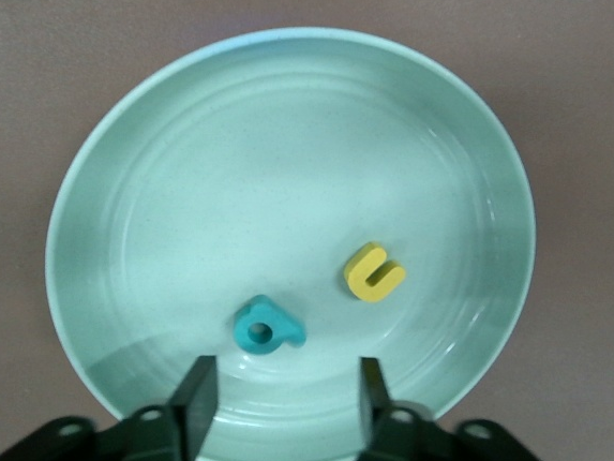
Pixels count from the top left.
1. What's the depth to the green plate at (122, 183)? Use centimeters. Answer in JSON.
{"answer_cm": 15.9}
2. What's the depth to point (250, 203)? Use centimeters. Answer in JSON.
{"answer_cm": 17.6}
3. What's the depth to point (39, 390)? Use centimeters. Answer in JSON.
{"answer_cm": 19.7}
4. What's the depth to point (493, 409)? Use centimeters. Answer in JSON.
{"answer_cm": 24.6}
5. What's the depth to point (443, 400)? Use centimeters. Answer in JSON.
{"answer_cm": 20.4}
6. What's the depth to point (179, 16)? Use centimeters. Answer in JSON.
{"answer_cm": 15.2}
